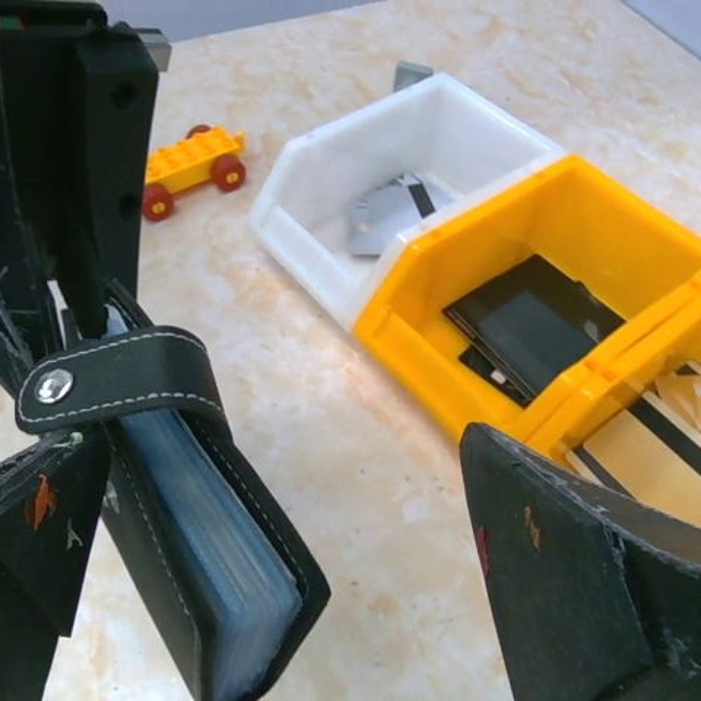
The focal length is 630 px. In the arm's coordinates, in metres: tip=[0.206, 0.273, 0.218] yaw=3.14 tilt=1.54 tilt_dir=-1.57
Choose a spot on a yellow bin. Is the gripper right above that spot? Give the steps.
Yellow bin: at (567, 215)
Going straight down, the gripper lands at: (285, 653)
Gap right in the image ~ 0.186 m
Gap up in the image ~ 0.251 m
Image right, in the arm's axes = (cos(yaw), sin(yaw)) = (cos(3.14), sin(3.14)) = (-1.000, 0.002)
Image up, in the arm's axes = (-sin(yaw), cos(yaw)) = (-0.002, -1.000)
Move = gap right * image right + gap up * image up = 0.186 * (-1.000, 0.002) + 0.251 * (-0.002, -1.000) = (-0.187, -0.251) m
Goal = tip + move = (0.206, 0.273) + (-0.187, -0.251) = (0.019, 0.022) m
Distance to move = sqrt((-0.187)**2 + (-0.251)**2) = 0.313 m
Lined up (within 0.02 m)? 0.313 >= 0.02, so no
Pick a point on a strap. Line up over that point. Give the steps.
Strap: at (129, 373)
Going straight down, the gripper lands at: (285, 653)
Gap right in the image ~ -0.033 m
Gap up in the image ~ 0.008 m
Image right, in the arm's axes = (cos(yaw), sin(yaw)) = (cos(3.14), sin(3.14)) = (-1.000, 0.002)
Image up, in the arm's axes = (-sin(yaw), cos(yaw)) = (-0.002, -1.000)
Move = gap right * image right + gap up * image up = -0.033 * (-1.000, 0.002) + 0.008 * (-0.002, -1.000) = (0.033, -0.008) m
Goal = tip + move = (0.206, 0.273) + (0.033, -0.008) = (0.239, 0.265) m
Distance to move = sqrt(0.033**2 + (-0.008)**2) = 0.034 m
Lined up before moving (within 0.02 m)? 0.034 >= 0.02, so no
